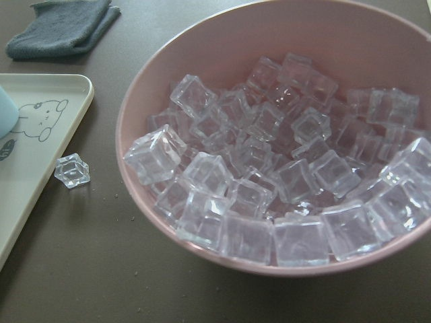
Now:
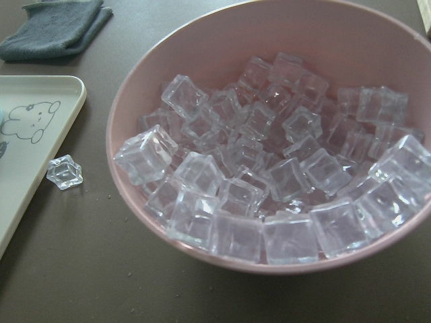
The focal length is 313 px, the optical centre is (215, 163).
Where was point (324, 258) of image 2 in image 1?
[335, 260]
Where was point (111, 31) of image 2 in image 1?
[119, 30]
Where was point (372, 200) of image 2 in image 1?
[383, 203]
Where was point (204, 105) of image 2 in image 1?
[213, 105]
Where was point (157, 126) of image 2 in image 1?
[166, 125]
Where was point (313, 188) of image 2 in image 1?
[322, 190]
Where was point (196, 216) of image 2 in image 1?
[206, 217]
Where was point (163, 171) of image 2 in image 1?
[172, 171]
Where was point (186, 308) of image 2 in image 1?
[192, 308]
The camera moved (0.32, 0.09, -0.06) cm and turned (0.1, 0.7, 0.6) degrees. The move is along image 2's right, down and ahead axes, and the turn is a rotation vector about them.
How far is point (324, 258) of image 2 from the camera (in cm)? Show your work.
Same point in image 1: (335, 260)
Lens distortion: small
Without the rotation = (335, 260) rotated by (-0.1, -0.7, -0.6) degrees = (332, 259)
Parallax in x = 332 − 324 = 8 px, too small to triangulate
Depth ≈ 13.8 cm
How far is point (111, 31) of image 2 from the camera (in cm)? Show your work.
Same point in image 1: (119, 30)
Lens distortion: small
Without the rotation = (119, 30) rotated by (-0.1, -0.7, -0.6) degrees = (113, 31)
Parallax in x = 113 − 111 = 2 px, too small to triangulate
Depth ≈ 42.1 cm
